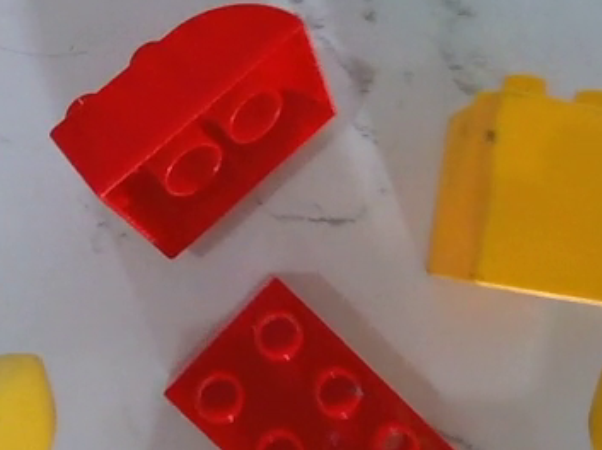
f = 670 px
Which side of the flat red brick near x=326, y=435 is the inner side, facing the tall yellow brick near x=534, y=193, in the image, right or left? Answer: Right
If this photo were flipped upside down, would the flat red brick near x=326, y=435 appear below the tall yellow brick near x=534, y=193? Answer: No
Suppose the photo is turned upside down. Does the flat red brick near x=326, y=435 end up nearer the top than the tall yellow brick near x=534, y=193? Answer: Yes
To push the red arched brick near x=198, y=150 closer to the tall yellow brick near x=534, y=193, which way in the camera image should the gripper shove it, right or left? Answer: Right
If the gripper drifted off the red arched brick near x=198, y=150 and ended up over the flat red brick near x=326, y=435, which way did it drift, left or right? Answer: Right
